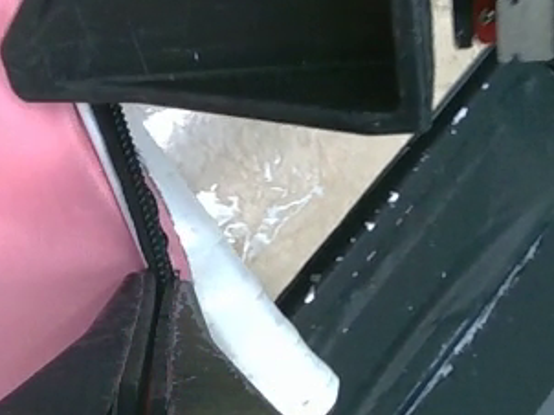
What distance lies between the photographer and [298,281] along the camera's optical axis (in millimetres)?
254

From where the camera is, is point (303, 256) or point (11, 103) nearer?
point (11, 103)

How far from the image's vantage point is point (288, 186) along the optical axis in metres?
0.249

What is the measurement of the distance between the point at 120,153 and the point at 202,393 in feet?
0.250

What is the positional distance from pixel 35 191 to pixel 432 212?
0.537ft

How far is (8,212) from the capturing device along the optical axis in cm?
15.2

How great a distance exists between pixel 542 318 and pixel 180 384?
24.1 cm

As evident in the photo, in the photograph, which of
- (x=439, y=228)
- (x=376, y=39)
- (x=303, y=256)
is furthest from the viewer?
(x=439, y=228)

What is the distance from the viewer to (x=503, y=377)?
293mm

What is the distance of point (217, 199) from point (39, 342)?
0.092m

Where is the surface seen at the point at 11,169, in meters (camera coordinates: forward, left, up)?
(0.150, 0.058, 0.008)

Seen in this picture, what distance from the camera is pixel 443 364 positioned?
0.279m

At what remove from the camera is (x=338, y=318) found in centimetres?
25.8

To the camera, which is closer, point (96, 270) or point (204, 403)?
point (204, 403)

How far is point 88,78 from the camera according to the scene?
0.429ft

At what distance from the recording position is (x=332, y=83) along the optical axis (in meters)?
0.113

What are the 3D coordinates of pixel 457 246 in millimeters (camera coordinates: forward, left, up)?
(279, -67, -15)

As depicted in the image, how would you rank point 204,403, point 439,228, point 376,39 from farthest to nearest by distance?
point 439,228 → point 376,39 → point 204,403

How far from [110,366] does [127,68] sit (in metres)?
0.058

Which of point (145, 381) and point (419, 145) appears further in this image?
point (419, 145)

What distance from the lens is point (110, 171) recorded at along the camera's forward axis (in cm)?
15.1

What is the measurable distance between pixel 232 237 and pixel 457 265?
0.092 meters

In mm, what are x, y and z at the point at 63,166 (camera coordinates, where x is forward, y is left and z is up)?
(151, 46, 9)
